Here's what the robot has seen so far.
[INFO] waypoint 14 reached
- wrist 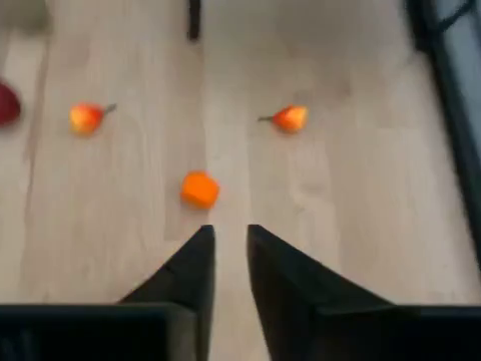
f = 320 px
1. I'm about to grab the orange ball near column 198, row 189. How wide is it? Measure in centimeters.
roughly 3.8 cm
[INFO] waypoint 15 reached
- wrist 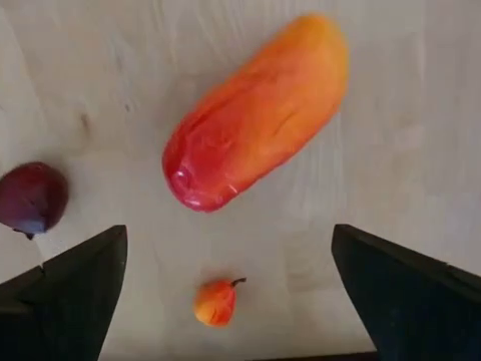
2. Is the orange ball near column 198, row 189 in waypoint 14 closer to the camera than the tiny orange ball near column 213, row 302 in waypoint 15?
no
